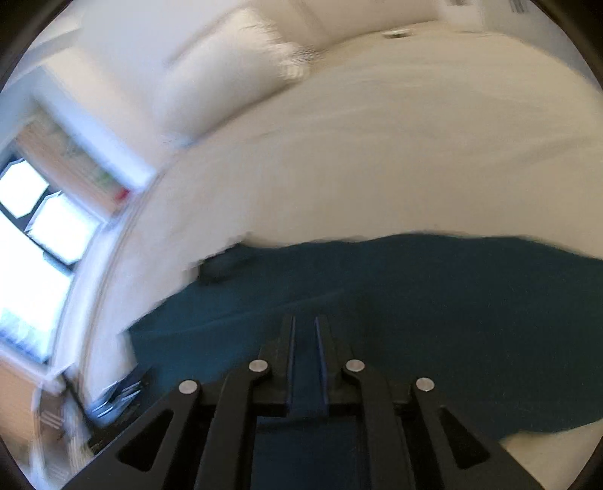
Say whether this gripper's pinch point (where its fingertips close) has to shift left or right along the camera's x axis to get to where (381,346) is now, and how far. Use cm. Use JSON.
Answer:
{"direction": "right", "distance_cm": 5.4}

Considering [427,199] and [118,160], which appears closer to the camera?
[427,199]

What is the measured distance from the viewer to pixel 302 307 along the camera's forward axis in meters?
0.197

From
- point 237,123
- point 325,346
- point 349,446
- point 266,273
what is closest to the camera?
point 325,346

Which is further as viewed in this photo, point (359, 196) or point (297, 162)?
point (297, 162)

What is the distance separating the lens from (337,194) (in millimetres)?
274

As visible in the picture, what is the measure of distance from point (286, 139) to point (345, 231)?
305 mm

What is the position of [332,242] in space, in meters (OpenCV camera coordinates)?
(0.030, -0.017, 0.219)

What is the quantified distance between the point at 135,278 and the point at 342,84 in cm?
75.4

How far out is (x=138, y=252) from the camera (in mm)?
562

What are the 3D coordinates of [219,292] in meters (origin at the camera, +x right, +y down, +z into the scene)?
(-0.100, 0.039, 0.269)

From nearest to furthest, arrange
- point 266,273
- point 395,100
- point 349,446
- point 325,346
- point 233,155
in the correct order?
point 325,346, point 349,446, point 266,273, point 395,100, point 233,155

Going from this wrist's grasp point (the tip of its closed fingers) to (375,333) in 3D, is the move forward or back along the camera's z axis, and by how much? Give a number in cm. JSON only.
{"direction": "forward", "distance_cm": 2.5}

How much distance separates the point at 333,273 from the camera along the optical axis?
0.658 feet

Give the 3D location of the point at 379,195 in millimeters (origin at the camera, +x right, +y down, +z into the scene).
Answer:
(87, -73, 241)

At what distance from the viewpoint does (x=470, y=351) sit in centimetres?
11.2

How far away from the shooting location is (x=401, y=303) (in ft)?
0.512

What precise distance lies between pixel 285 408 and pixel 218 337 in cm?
18.5

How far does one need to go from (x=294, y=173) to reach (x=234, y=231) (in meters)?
0.130

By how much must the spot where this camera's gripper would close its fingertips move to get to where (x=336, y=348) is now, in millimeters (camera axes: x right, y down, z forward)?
(13, 0, -38)

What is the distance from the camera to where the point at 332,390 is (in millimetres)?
69

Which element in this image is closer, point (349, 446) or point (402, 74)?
point (349, 446)

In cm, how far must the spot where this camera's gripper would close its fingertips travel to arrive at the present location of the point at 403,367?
7.4

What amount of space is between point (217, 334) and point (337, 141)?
1.078ft

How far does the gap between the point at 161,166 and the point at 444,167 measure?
2026mm

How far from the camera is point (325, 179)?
29.8 centimetres

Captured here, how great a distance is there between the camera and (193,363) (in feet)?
0.747
